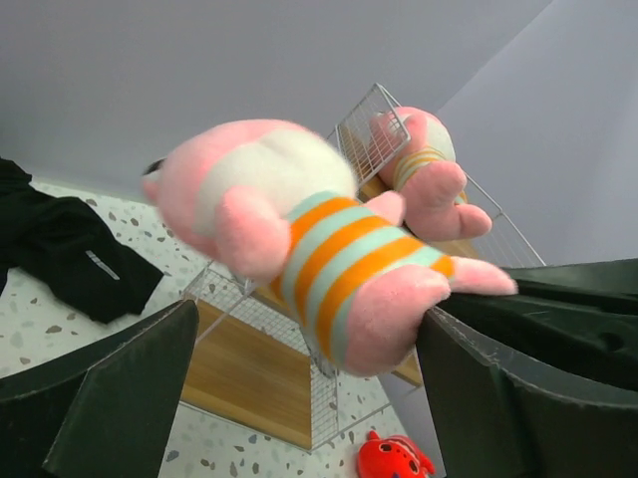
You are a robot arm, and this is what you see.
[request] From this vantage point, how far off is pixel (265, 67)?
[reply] approx. 27.3 inches
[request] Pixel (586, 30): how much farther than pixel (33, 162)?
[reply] approx. 7.7 inches
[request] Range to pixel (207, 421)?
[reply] approx. 22.6 inches
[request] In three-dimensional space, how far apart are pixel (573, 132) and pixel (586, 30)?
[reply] approx. 8.9 inches
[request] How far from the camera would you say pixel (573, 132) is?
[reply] approx. 32.1 inches
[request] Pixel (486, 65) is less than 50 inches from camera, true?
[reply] yes
